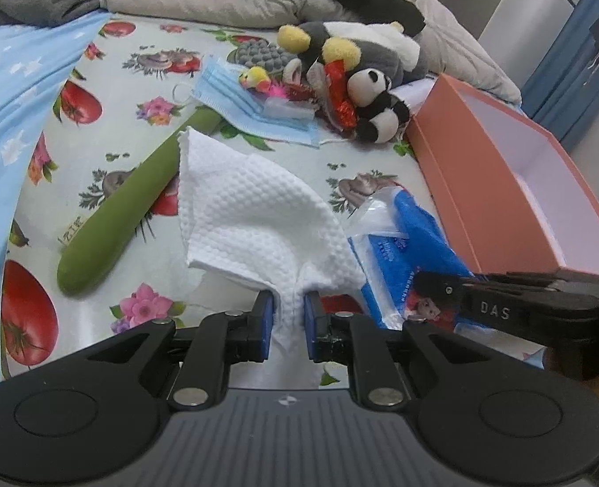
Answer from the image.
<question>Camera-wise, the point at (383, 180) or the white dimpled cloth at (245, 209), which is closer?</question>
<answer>the white dimpled cloth at (245, 209)</answer>
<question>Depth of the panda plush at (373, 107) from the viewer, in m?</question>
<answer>~0.419 metres</answer>
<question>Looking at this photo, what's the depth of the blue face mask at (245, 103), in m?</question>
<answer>~0.379 metres</answer>
